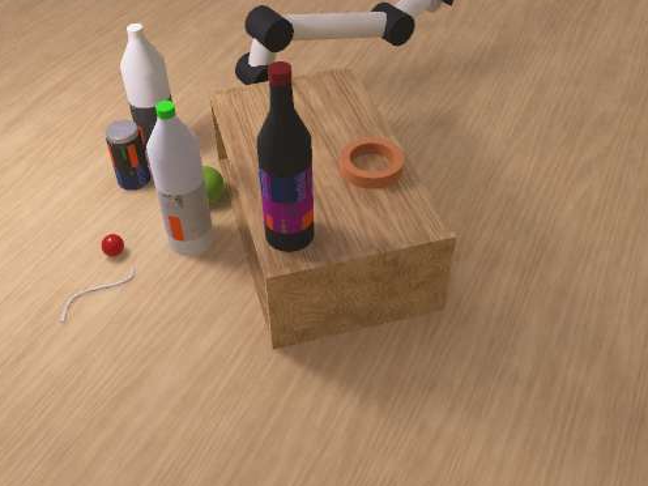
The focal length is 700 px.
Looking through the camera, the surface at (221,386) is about 110.2 centimeters away.
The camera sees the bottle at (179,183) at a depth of 116.0 centimeters.
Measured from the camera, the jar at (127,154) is 134.2 centimeters away.
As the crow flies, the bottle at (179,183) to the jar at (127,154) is 24.4 centimeters.
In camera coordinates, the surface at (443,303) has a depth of 119.2 centimeters.
